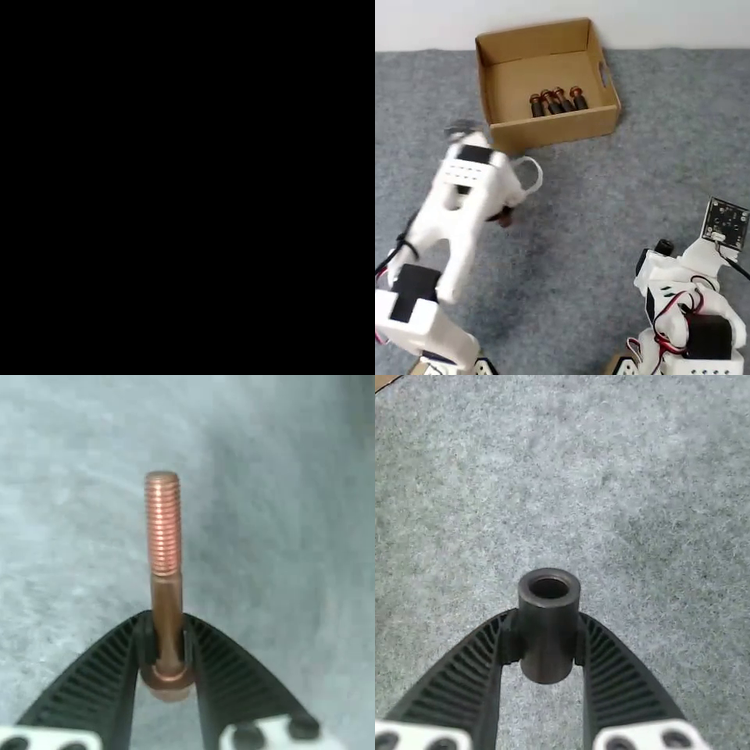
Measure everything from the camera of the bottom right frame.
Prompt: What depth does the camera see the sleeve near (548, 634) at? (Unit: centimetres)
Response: 11.4 cm

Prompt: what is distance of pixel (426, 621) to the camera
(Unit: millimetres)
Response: 229 mm

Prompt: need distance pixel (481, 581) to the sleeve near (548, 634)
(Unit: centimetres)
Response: 12.2 cm

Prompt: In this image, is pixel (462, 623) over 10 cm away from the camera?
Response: yes

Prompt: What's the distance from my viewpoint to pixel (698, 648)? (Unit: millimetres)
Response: 191 mm

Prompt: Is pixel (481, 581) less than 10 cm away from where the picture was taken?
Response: no

